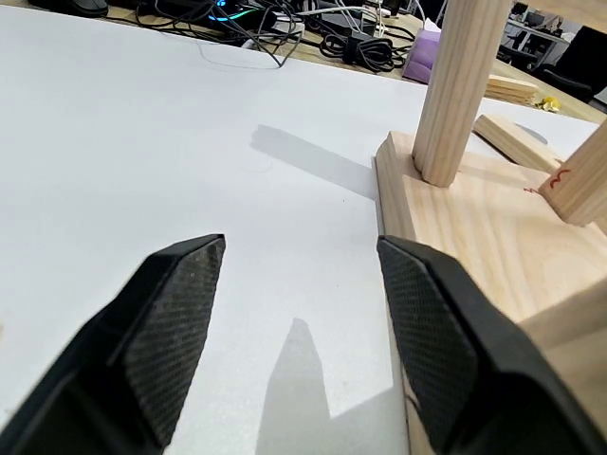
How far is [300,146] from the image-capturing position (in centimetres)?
23.9

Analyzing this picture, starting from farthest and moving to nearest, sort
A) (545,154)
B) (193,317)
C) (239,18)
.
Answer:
1. (239,18)
2. (545,154)
3. (193,317)

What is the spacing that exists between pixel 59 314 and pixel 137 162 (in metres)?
0.105

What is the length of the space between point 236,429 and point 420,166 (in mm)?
189

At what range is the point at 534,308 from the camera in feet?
0.461

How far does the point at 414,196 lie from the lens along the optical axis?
7.25 inches

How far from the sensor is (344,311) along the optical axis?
134 mm

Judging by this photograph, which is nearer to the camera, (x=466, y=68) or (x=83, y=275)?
(x=83, y=275)

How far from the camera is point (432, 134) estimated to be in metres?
0.186

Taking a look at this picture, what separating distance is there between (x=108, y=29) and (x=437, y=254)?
44.7 cm

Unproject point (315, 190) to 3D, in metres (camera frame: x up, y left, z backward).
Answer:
(0.031, -0.010, -0.200)

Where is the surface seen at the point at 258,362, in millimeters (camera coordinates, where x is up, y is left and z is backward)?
(-49, 16, -110)

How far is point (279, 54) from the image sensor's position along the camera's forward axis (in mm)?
440

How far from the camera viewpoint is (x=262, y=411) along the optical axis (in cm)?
9.8

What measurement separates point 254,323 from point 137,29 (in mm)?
421

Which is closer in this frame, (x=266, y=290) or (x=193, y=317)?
(x=193, y=317)

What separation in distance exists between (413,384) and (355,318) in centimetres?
5.7

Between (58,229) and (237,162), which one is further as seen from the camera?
(237,162)

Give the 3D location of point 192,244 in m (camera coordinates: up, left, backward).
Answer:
(-0.003, 0.032, -0.085)

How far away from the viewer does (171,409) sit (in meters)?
0.066

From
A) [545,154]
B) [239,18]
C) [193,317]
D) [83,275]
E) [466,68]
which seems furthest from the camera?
[239,18]

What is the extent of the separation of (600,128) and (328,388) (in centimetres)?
24.6

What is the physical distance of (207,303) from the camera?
0.086 meters
